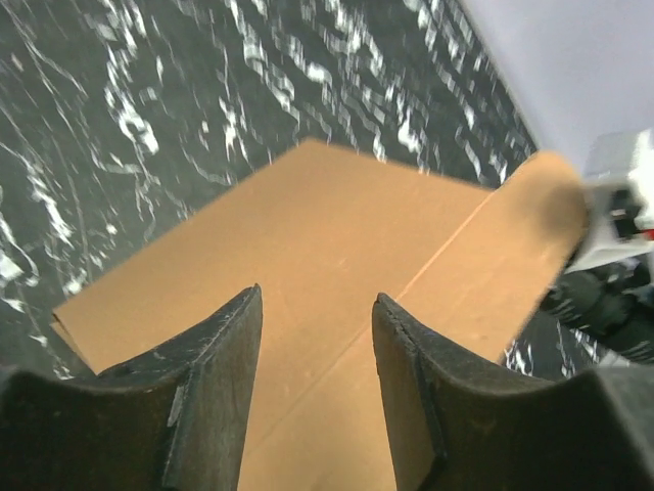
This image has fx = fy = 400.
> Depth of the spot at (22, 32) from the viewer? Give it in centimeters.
The spot at (22, 32) sits about 35.1 centimeters away.
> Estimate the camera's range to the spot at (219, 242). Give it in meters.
I'd estimate 0.294 meters.
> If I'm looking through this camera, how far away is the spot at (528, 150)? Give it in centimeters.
I'd say 61.6 centimeters.
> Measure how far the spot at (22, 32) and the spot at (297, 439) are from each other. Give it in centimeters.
Somewhere around 41.3 centimeters.
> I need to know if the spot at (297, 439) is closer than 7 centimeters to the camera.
no
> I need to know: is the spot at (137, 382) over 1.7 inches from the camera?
yes
